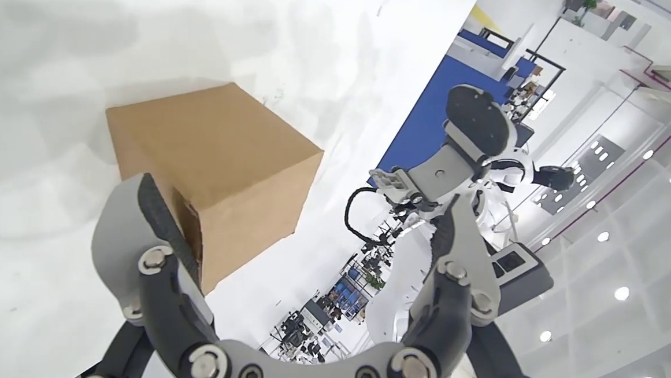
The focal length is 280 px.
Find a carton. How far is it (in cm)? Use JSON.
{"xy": [219, 162], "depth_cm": 12.8}
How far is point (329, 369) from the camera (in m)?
0.061
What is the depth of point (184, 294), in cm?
7.7
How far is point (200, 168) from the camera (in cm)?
12.3
